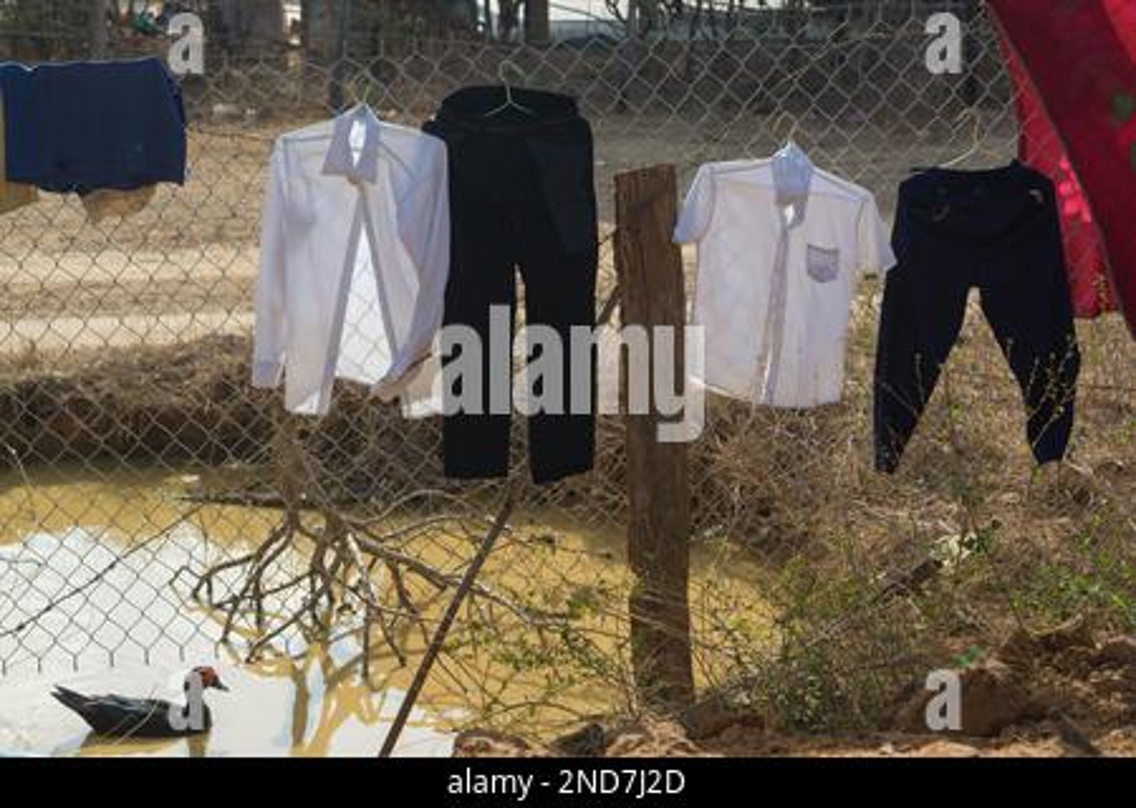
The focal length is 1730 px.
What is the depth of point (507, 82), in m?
3.928
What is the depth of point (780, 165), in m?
4.262
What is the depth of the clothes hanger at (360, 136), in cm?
392.3
